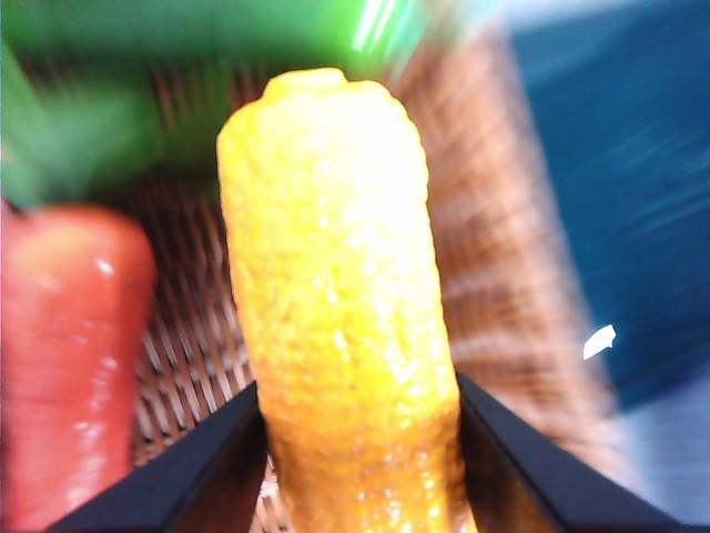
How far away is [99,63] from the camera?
145 mm

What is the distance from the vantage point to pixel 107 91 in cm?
14.6

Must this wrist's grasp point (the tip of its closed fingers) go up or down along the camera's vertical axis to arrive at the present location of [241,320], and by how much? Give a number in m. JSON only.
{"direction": "up", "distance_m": 0.019}

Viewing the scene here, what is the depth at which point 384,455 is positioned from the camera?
0.306ft

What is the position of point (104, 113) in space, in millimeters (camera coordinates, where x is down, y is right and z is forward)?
(-44, -74, 145)

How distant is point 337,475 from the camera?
95mm

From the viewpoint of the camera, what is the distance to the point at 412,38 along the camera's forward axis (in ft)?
0.476

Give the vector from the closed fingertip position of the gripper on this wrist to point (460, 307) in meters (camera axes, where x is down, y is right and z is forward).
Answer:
(-0.017, 0.031, 0.041)

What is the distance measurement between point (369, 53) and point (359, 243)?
0.075 meters

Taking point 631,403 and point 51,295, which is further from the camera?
point 631,403

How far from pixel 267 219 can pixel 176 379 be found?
0.340 feet

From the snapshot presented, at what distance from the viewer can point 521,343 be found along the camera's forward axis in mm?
150

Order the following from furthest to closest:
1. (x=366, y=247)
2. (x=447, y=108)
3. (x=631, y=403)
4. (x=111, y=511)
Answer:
(x=631, y=403), (x=447, y=108), (x=366, y=247), (x=111, y=511)

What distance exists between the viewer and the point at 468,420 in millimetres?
102

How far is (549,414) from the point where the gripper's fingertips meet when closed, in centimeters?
6.1

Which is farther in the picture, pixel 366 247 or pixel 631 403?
pixel 631 403

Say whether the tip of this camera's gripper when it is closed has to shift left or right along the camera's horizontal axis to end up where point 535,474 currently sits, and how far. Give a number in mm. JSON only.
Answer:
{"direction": "right", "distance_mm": 25}

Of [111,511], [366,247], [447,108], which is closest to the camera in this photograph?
[111,511]

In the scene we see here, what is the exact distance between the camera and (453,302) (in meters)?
0.166

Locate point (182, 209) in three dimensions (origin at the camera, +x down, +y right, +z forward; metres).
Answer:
(-0.020, -0.061, 0.170)

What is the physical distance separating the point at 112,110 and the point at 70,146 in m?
0.015

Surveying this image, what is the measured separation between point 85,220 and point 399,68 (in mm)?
98

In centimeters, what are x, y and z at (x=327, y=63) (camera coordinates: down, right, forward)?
(-5.7, -1.0, 14.2)

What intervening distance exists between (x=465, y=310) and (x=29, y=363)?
0.124m

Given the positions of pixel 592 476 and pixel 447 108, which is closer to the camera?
pixel 592 476

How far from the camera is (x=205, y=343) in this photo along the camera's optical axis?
0.572 feet

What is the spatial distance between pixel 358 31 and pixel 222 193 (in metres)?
0.069
